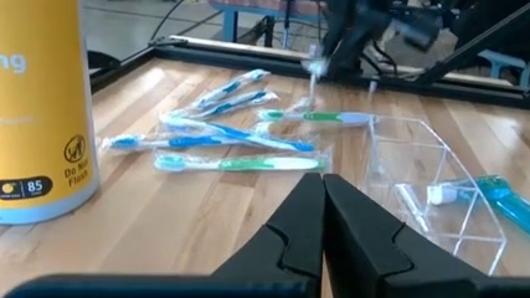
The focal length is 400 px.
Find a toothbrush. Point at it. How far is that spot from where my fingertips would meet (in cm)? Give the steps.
Where the fingertips would meet: pixel (320, 198), depth ≈ 11.0 cm
Toothbrush: pixel (171, 163), depth ≈ 38.2 cm
Ahead = object depth - fingertip depth = 38.2 - 11.0 = 27.2 cm
Right of the fingertips ≈ -11.6 cm
Down from the fingertips ≈ 1.4 cm
Distance = √(ahead² + right² + down²) = √(27.2² + (-11.6)² + 1.4²) = 29.6 cm
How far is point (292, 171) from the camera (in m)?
0.394
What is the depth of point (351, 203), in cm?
8.6
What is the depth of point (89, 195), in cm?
33.0
